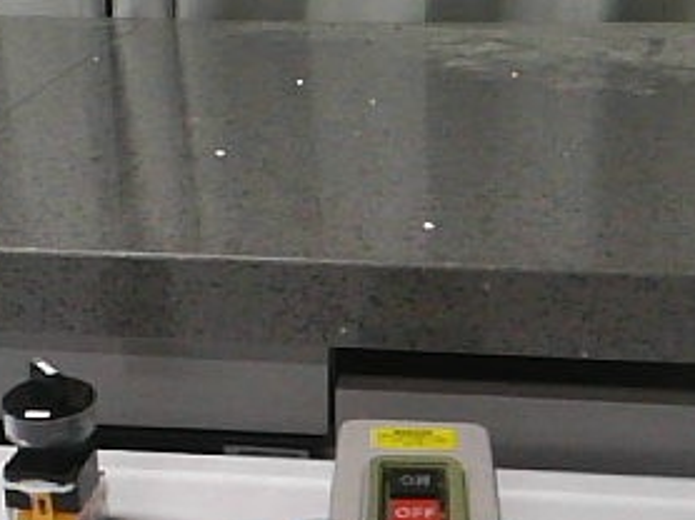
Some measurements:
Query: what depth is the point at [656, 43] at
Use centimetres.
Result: 100.4
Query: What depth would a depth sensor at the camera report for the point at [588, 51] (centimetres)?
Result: 96.7
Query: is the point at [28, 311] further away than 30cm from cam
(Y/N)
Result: Y
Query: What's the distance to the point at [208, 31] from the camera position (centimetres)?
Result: 106.1
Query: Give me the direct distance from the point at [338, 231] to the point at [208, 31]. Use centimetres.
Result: 55.7
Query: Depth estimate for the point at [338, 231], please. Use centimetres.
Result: 54.8
